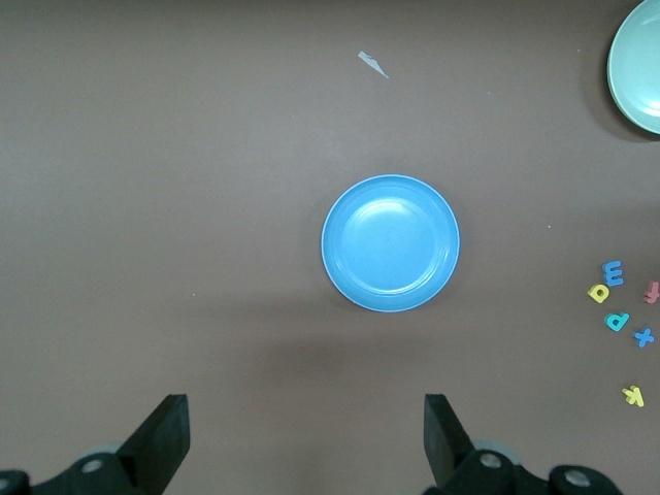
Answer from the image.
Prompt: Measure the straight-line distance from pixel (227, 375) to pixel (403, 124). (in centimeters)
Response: 46.2 centimetres.

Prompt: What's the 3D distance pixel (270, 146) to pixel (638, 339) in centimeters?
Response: 62.7 centimetres.

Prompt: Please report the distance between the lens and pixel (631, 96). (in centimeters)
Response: 56.2 centimetres.

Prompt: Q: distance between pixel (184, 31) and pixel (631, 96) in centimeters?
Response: 64.2 centimetres.

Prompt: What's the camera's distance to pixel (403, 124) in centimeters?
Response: 57.7 centimetres.

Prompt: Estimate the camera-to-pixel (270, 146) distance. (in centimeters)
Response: 58.0 centimetres.

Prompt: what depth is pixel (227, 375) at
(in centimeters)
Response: 61.5 centimetres.

